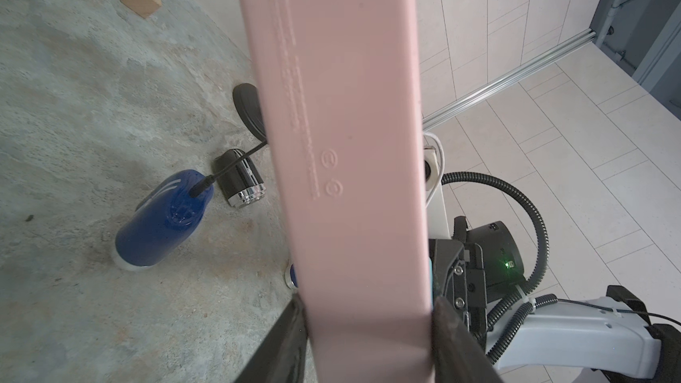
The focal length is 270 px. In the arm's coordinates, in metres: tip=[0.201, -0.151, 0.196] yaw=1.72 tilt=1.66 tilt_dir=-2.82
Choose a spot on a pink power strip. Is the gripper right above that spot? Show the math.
Pink power strip: at (343, 110)
Spot straight below the gripper: below the image
Offset right in the image ≈ -0.062 m
Offset up in the image ≈ -0.013 m (measured parallel to the ground, though from here the point appears above the landing spot)
Image right, in the arm's axes = (cos(yaw), sin(yaw)) = (cos(1.72), sin(1.72)) = (-0.149, 0.989)
Image up, in the arm's axes = (-sin(yaw), cos(yaw)) = (-0.989, -0.149)
Move = offset right × image right + offset up × image up = -0.062 × (-0.149, 0.989) + (-0.013) × (-0.989, -0.149) = (0.022, -0.059) m
Target = tip + move = (0.201, -0.151) + (0.022, -0.059) = (0.223, -0.210) m
Length of the move = √(0.022² + (-0.059)²) = 0.063 m
Lined up (within 0.02 m)? 0.063 ≥ 0.02, so no
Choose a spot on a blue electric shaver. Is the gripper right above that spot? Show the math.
Blue electric shaver: at (164, 218)
Spot straight below the gripper: below the image
Offset right in the image ≈ -0.056 m
Offset up in the image ≈ 0.096 m
Image right, in the arm's axes = (cos(yaw), sin(yaw)) = (cos(1.72), sin(1.72)) = (-0.149, 0.989)
Image up, in the arm's axes = (-sin(yaw), cos(yaw)) = (-0.989, -0.149)
Move = offset right × image right + offset up × image up = -0.056 × (-0.149, 0.989) + 0.096 × (-0.989, -0.149) = (-0.087, -0.070) m
Target = tip + move = (0.201, -0.151) + (-0.087, -0.070) = (0.114, -0.221) m
Length of the move = √((-0.087)² + (-0.070)²) = 0.112 m
Lined up (within 0.02 m)? 0.112 ≥ 0.02, so no
